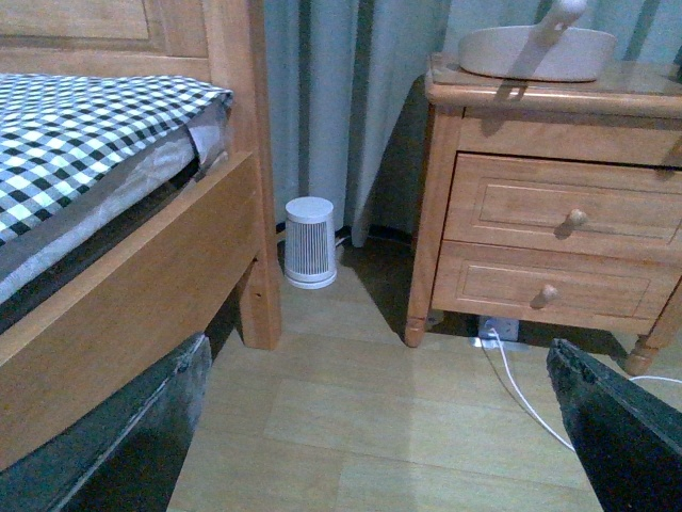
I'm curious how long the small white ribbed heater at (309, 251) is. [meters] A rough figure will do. 0.21
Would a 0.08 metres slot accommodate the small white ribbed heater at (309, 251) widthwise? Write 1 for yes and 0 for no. 0
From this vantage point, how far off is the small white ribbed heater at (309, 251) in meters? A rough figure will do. 0.95
